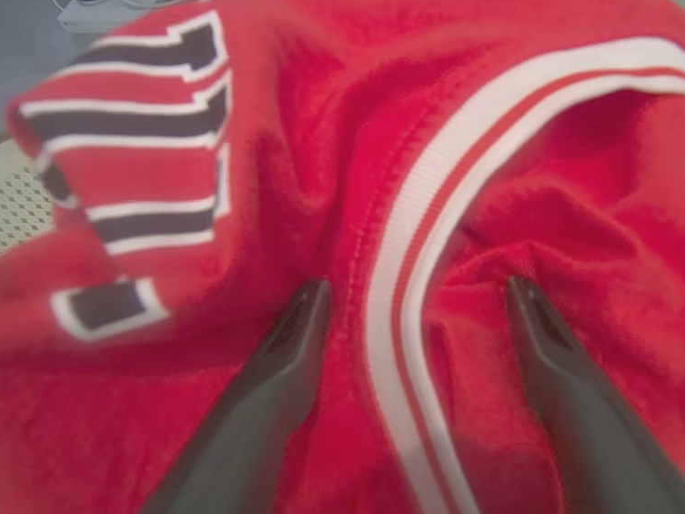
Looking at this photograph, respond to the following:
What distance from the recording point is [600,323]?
91 mm

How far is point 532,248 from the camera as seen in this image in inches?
4.00

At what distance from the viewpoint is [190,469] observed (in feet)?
0.22

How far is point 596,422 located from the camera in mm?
62

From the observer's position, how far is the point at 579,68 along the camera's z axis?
9.3cm

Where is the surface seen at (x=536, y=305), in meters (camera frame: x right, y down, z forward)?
(0.040, 0.010, 0.087)

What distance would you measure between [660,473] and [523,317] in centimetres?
3.7

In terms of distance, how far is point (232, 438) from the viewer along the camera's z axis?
0.07m

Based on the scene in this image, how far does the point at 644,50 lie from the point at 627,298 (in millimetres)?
60

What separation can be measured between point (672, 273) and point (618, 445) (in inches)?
2.07

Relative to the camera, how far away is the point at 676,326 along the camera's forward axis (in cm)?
8.5

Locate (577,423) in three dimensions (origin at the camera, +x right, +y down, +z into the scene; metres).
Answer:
(0.037, 0.026, 0.065)

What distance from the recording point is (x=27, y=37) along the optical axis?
101.9cm

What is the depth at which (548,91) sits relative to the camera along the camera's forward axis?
0.303 ft

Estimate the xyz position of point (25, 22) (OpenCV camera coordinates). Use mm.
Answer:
(-670, -500, 1050)
